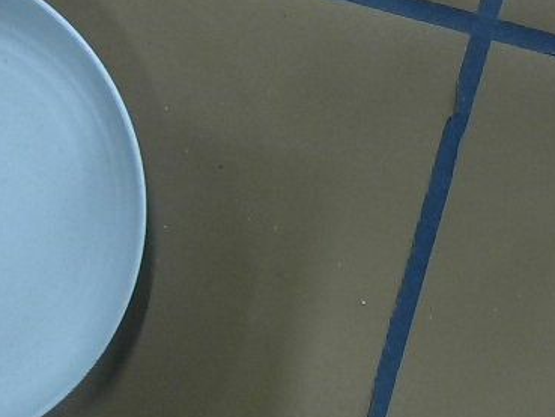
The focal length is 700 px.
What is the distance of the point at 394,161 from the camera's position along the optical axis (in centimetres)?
32.3

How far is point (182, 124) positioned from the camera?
0.336 meters

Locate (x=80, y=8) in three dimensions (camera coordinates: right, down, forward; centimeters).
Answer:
(-9.3, -9.5, 34.0)

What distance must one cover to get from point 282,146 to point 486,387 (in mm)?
150

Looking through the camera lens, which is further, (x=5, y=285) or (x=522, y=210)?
(x=5, y=285)

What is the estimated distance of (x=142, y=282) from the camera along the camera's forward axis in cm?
34.4

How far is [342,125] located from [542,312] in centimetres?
12.9

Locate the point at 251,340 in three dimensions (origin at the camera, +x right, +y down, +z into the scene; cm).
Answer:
(-1.2, 6.3, 33.8)

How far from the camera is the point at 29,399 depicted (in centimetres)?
33.7

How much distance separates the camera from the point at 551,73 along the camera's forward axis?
31.1 centimetres

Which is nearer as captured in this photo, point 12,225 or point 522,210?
point 522,210

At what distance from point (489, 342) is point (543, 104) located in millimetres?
115

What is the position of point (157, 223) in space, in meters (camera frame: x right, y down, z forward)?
(-0.057, 0.007, 0.341)

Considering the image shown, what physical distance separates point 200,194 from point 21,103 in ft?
0.307

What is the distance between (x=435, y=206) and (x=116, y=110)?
152mm

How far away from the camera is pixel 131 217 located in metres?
0.327

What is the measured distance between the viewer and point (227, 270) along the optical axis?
0.337 m

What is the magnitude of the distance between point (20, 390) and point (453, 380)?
0.201 meters

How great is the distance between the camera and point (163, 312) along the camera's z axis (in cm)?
34.3

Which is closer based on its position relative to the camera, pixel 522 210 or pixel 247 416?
pixel 522 210

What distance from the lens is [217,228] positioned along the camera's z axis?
0.337 m
